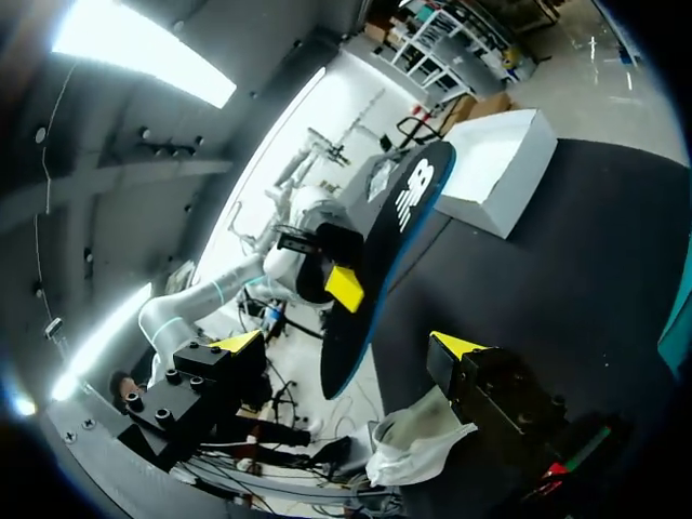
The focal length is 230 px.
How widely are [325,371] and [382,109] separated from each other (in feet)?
16.821

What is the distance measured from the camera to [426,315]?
45.9cm

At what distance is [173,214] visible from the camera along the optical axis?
367.8cm

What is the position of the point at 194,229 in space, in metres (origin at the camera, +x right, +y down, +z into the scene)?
(-3.772, -0.617, 4.693)

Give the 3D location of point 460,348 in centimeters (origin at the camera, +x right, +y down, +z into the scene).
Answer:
(4.7, 3.9, 8.2)

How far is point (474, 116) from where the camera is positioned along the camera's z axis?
1.602 m

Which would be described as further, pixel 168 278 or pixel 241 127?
pixel 241 127

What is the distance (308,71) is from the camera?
370.1 centimetres

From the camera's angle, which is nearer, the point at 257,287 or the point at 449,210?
the point at 449,210

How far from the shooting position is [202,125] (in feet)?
9.251

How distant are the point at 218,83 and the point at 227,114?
2.407 meters

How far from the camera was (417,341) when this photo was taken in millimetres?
435

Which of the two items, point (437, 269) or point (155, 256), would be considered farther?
point (155, 256)

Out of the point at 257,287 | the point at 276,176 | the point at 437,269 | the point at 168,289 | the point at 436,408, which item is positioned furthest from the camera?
the point at 168,289

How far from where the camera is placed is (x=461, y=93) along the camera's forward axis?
319.5 cm

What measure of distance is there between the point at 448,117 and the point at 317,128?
9.817ft

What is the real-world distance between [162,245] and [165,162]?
2.509 metres

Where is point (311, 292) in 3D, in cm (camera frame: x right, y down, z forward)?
(-4.8, 5.0, 30.3)

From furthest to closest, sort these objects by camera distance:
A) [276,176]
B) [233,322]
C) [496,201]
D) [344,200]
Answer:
[233,322] → [344,200] → [276,176] → [496,201]

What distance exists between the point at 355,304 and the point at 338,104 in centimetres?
504.4

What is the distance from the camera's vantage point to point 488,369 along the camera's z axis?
61 millimetres

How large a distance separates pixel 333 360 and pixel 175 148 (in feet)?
11.969

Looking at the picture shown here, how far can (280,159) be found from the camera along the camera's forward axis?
14.714 feet
